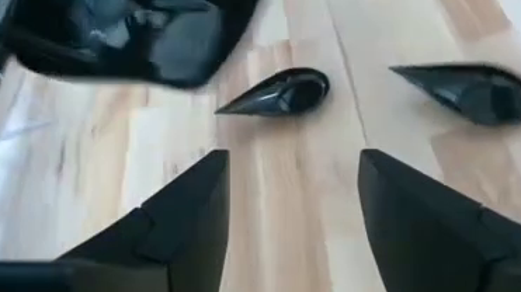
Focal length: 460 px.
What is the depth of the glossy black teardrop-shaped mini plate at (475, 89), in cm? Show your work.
Physical size ≈ 3.9 cm
Edge pixels: (464, 63), (464, 115)
Size in pixels = 115 − 63 = 52 px
Depth = focal length × physical size / size in pixels = 460 × 3.9 / 52 = 34.5 cm
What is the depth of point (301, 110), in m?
0.385
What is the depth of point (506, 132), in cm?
31.3
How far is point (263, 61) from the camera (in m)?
0.447
